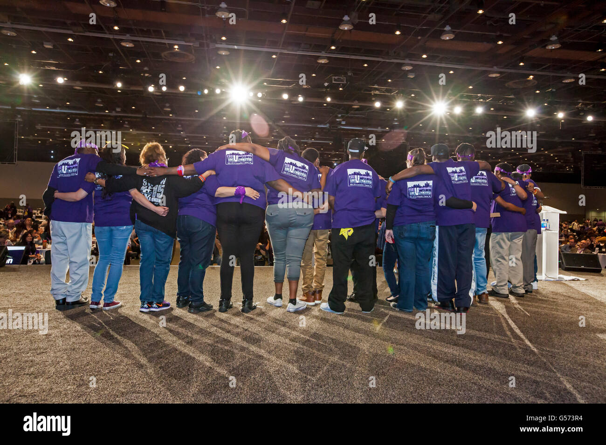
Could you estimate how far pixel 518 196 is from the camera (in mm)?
4875

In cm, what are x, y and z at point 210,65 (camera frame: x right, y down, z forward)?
(-251, -428, 1053)

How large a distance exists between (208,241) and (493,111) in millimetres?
13552

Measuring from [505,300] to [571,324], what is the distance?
113 centimetres

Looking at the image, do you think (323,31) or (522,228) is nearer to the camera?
(522,228)

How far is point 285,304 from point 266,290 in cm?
88

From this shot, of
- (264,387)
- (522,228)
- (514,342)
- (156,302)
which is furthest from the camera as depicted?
(522,228)

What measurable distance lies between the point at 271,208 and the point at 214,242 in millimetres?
632

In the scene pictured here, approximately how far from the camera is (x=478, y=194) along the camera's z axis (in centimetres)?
420

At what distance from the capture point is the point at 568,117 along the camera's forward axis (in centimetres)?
1429

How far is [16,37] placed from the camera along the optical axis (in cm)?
937

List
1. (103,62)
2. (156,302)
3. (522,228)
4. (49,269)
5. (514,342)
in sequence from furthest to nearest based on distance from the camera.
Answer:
(103,62) → (49,269) → (522,228) → (156,302) → (514,342)

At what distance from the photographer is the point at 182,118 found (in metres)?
16.2

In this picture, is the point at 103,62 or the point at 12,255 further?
the point at 103,62

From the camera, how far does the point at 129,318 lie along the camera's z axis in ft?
10.6

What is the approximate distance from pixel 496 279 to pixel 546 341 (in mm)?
2036

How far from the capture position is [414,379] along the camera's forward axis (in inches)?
78.9

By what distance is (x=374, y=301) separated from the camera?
3662 mm

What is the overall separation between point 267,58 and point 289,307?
28.4 feet

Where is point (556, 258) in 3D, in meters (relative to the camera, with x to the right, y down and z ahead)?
(4.37, 0.61, 6.66)

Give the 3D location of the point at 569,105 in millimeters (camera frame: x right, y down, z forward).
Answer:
(9305, -4095, 13484)

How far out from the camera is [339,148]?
20.4m

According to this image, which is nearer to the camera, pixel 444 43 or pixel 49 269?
pixel 49 269
